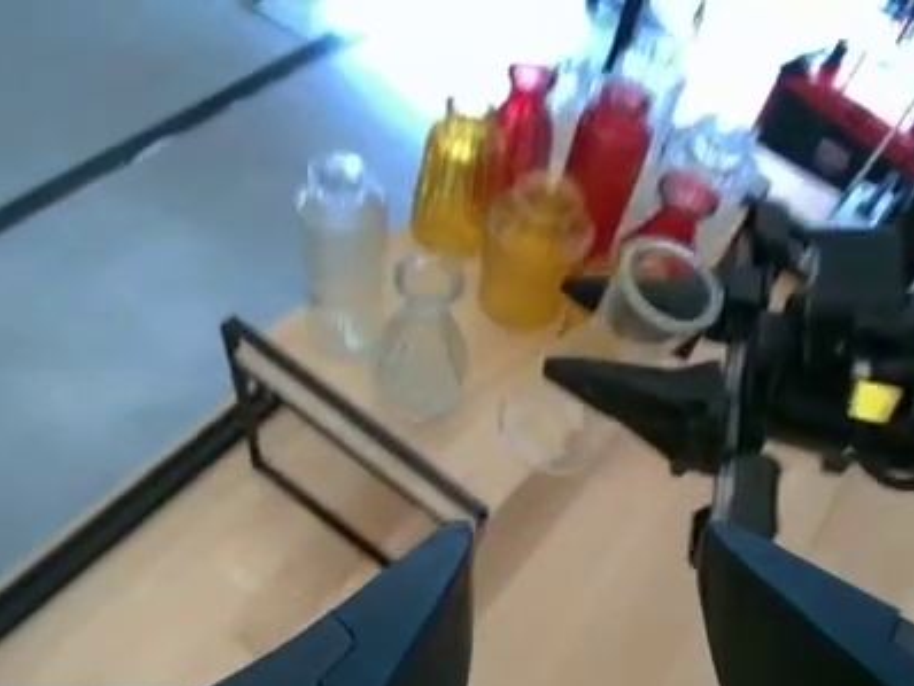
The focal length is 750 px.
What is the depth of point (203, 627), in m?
0.521
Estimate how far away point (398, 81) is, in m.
2.218
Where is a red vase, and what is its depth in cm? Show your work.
Location: (614, 136)
Endpoints: (571, 153), (638, 178)
Span in pixels = √((638 - 571)² + (178 - 153)²) = 72 px
True span ≈ 4.9 cm
Depth = focal length × true span / span in pixels = 750 × 4.9 / 72 = 51.0 cm
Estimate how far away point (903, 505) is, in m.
0.687
